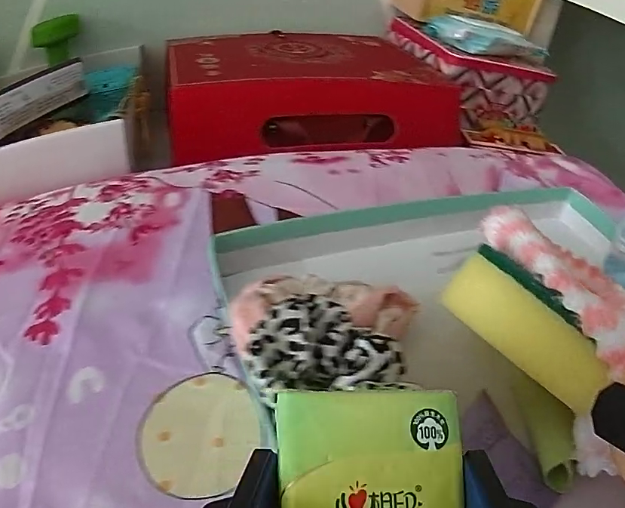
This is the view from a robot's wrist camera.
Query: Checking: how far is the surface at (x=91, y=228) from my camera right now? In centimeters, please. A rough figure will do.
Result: 31
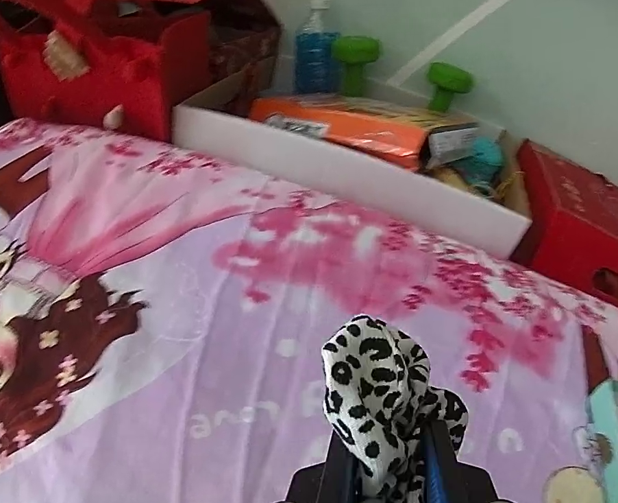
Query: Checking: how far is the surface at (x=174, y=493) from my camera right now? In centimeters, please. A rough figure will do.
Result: 18
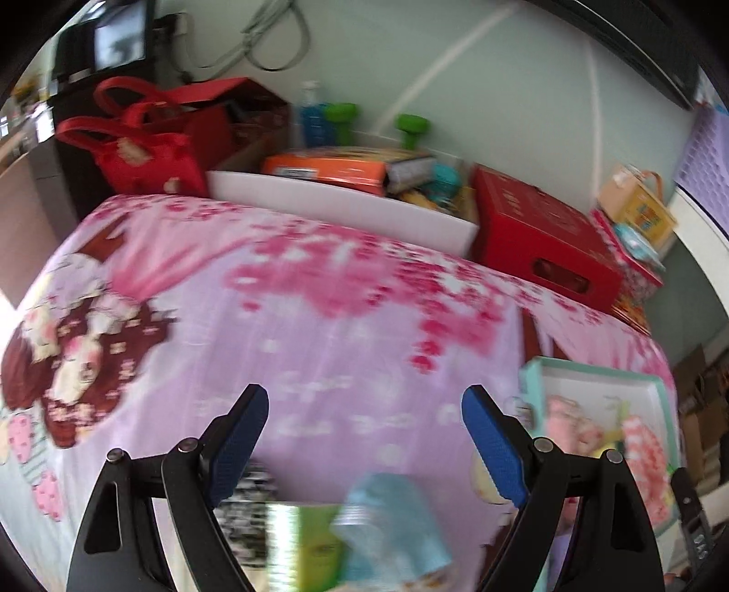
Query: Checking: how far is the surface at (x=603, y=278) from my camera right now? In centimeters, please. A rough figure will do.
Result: 38
